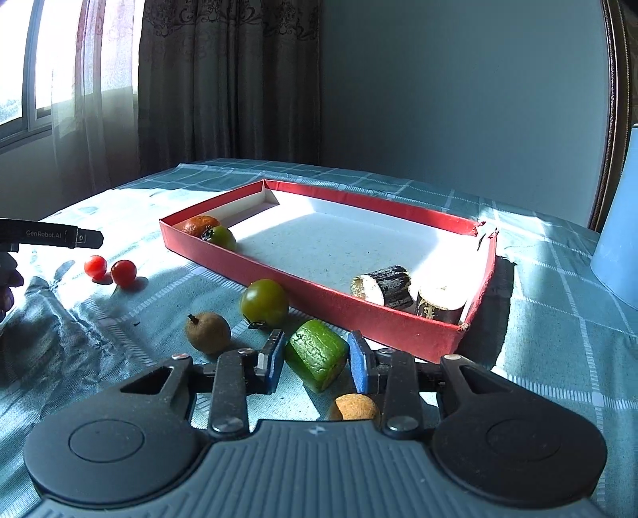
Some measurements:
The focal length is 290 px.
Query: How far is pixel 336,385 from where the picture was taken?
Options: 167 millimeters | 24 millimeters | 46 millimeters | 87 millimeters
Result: 167 millimeters
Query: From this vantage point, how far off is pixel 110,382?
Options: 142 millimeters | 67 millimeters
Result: 142 millimeters
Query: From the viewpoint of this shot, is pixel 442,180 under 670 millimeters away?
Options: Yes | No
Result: No
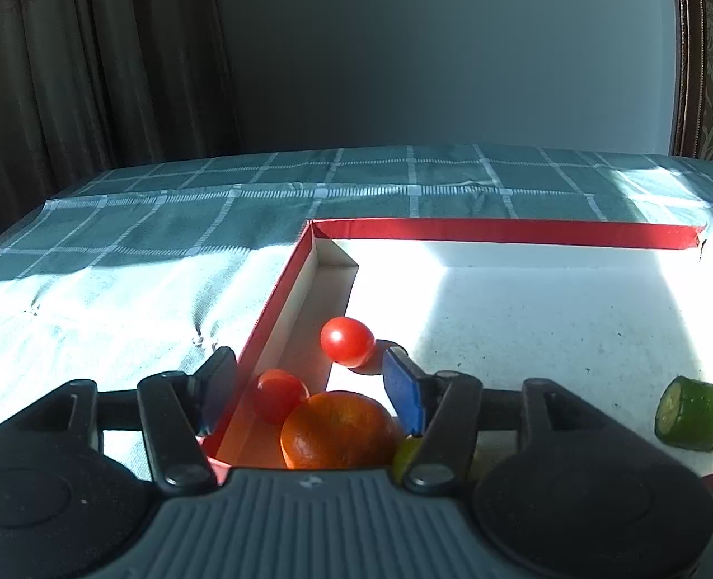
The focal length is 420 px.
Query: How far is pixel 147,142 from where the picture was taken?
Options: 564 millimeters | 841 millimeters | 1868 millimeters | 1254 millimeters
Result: 841 millimeters
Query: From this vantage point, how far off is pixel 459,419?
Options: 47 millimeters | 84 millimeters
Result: 84 millimeters
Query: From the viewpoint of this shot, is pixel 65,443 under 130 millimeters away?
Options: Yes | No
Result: Yes
